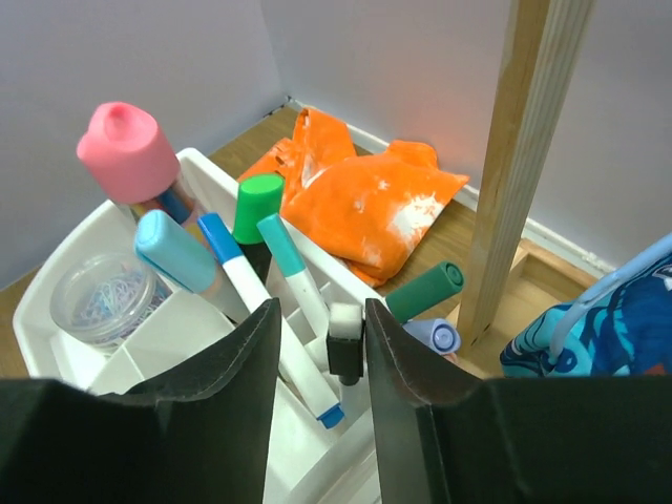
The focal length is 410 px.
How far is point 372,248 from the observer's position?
19.38 inches

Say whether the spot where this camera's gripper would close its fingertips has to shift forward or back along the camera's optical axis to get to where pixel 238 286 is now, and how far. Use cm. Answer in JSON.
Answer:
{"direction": "forward", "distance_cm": 3.9}

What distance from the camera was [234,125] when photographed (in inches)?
31.33

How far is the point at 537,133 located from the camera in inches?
8.65

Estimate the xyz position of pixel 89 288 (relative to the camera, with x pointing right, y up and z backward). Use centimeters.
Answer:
(-15.4, -2.1, -25.3)

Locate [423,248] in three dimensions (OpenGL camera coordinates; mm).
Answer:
(110, 8, -535)

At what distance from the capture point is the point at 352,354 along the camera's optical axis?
5.25 inches

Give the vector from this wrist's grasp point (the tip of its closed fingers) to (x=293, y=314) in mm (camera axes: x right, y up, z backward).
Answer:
(-17, -11, -63)

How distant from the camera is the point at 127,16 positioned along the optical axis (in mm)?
582

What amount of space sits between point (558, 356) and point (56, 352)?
1.004ft

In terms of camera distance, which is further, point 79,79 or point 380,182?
point 79,79

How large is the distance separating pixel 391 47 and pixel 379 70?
4.6 cm

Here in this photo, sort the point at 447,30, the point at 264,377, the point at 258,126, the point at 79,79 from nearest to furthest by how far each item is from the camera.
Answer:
the point at 264,377, the point at 447,30, the point at 79,79, the point at 258,126

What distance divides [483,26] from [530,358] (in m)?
0.408

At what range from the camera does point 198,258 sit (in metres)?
0.183

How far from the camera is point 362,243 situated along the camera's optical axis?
1.618ft

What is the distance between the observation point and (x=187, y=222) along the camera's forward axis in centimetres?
24.3

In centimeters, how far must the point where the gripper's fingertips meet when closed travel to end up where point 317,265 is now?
6.4

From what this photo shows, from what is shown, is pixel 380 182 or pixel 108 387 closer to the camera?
pixel 108 387

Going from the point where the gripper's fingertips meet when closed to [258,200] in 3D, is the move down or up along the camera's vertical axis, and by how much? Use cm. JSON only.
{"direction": "up", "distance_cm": 4.5}

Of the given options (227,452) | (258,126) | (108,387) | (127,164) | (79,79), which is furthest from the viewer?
(258,126)

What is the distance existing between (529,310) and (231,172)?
0.498 m

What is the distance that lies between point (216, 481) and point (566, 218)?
53.2 cm

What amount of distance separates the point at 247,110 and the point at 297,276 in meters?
0.680

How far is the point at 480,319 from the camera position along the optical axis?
383mm

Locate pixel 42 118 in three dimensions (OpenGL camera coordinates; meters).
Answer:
(-0.421, 0.193, -0.578)

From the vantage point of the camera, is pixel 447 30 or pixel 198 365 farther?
pixel 447 30
